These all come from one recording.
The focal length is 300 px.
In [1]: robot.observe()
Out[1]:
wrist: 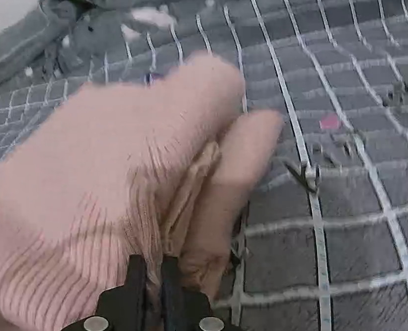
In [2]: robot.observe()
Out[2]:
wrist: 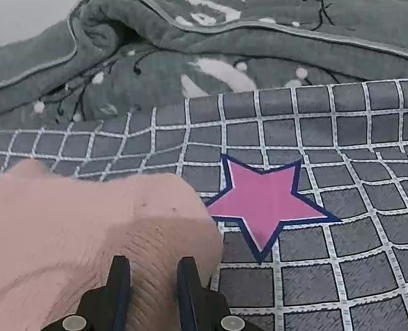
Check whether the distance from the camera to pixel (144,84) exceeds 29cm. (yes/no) yes
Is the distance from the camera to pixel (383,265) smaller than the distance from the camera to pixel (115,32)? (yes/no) yes
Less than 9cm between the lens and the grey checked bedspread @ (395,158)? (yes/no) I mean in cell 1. no
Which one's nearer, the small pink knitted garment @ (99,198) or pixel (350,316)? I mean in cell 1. pixel (350,316)
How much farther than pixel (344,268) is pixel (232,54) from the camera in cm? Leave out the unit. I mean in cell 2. 18.8
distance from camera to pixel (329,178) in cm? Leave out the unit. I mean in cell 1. 17.5
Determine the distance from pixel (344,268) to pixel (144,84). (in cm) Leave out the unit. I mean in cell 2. 31.1
